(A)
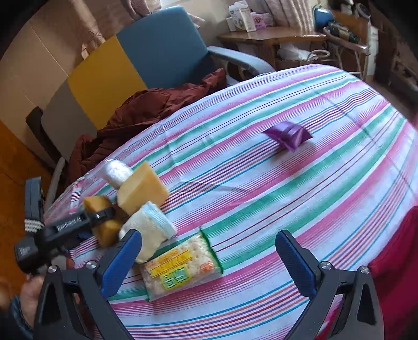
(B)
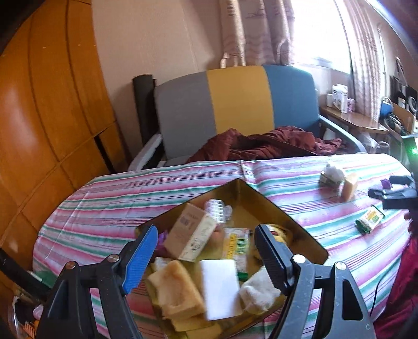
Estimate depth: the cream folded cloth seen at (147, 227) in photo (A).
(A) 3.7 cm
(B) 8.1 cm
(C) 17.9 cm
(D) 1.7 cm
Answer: C
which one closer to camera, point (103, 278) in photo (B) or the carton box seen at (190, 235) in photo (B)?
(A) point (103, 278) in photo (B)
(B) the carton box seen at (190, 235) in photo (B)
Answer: A
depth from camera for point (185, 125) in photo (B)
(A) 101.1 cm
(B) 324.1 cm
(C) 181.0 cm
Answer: A
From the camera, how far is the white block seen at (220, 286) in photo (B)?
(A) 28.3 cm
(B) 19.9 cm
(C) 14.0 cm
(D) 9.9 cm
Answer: B
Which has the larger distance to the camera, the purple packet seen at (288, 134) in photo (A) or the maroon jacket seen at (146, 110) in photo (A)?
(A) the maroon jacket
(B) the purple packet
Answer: A
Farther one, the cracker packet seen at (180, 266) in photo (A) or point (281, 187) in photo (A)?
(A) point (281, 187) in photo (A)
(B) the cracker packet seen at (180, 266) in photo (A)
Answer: A
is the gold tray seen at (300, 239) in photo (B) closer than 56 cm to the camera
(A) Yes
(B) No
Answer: A
